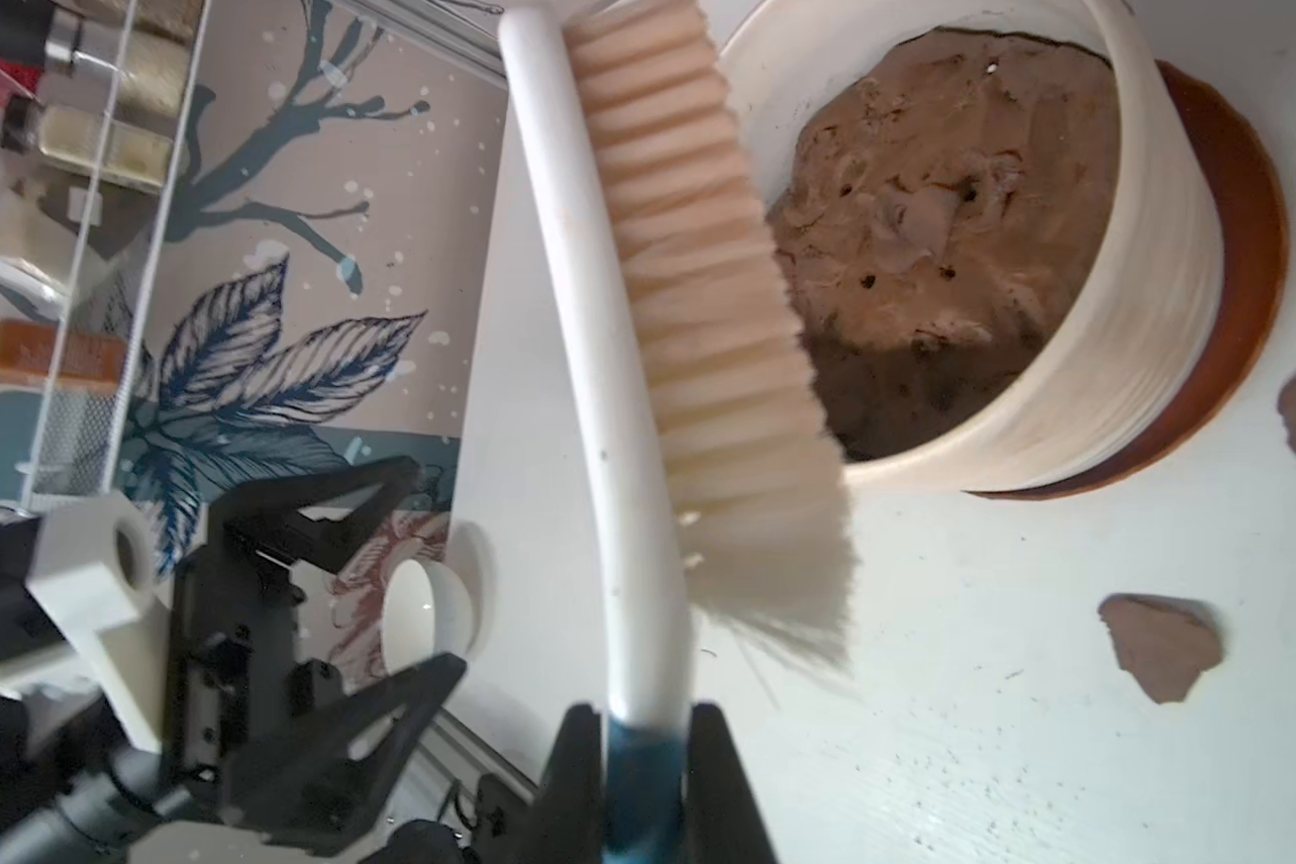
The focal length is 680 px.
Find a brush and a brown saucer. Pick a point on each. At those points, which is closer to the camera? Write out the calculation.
Brush: at (713, 465), depth ≈ 8.5 cm
Brown saucer: at (1232, 157), depth ≈ 29.4 cm
Depths: 8.5 < 29.4
Closer to the camera: brush
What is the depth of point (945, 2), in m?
0.29
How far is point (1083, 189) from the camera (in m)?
0.25
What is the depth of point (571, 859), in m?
0.07
